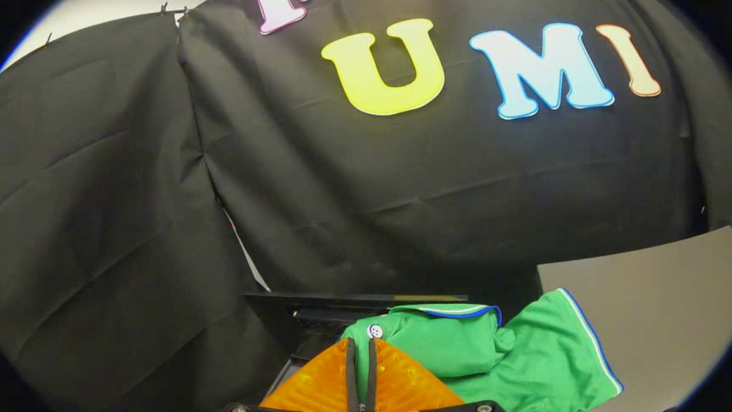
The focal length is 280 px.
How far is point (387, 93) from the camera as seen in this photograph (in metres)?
0.706

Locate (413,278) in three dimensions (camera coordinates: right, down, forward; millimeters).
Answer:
(153, 268, 857)

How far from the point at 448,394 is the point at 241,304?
860 mm

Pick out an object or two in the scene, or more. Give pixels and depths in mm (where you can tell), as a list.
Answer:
- grey counter (655, 288)
- green shirt (495, 358)
- white button (376, 330): 144 mm

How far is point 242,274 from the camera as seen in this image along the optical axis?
2.608 ft

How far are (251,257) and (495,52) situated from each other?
1031mm

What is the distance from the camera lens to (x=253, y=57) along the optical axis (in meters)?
0.688

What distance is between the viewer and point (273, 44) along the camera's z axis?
0.674 meters

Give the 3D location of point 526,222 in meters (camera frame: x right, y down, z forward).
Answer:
(0.469, 0.046, 0.712)

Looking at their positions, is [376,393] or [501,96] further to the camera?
[501,96]

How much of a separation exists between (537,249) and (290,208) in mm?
775

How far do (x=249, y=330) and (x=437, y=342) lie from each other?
841mm

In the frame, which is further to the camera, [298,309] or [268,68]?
[268,68]

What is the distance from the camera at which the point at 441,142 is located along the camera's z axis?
2.355 ft

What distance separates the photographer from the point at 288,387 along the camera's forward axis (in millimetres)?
80

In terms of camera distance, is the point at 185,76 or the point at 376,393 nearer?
the point at 376,393

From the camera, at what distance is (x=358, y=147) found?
2.500ft

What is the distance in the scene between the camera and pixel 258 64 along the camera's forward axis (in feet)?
2.282
